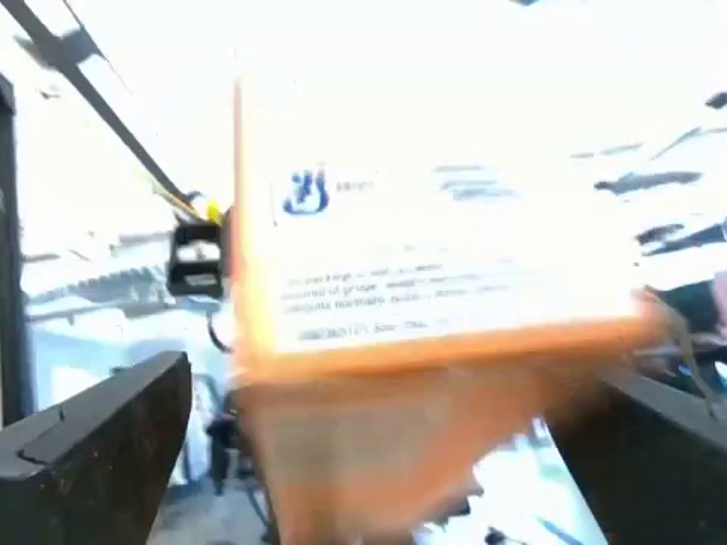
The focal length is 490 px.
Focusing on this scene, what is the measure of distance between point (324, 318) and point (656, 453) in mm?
55

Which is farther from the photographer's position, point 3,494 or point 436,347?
point 436,347

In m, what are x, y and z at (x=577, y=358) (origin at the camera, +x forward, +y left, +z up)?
(0.080, -0.034, -0.014)

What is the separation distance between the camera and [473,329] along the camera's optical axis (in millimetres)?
75

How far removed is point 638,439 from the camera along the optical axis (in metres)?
0.08

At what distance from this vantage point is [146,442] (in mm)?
81

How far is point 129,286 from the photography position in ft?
15.33

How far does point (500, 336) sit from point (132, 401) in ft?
0.19

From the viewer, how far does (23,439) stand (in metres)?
0.06

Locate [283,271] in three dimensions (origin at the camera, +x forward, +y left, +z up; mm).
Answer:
(75, 12, 0)

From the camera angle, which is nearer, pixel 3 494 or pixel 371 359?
pixel 3 494

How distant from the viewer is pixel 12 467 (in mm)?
53

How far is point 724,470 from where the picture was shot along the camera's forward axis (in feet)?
0.22

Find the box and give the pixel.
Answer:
[435, 271]

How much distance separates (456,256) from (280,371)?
34mm

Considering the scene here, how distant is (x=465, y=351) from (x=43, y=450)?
0.06m

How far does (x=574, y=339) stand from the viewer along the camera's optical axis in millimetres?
78
